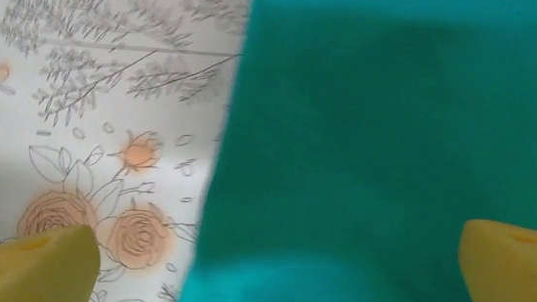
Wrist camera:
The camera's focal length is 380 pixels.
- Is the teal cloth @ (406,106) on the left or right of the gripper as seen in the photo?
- right
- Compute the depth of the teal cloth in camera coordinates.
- 14.9cm
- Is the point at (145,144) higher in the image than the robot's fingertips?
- yes
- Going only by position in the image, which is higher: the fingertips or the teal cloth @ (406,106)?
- the teal cloth @ (406,106)
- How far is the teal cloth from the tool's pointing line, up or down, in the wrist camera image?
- up by 0.5cm
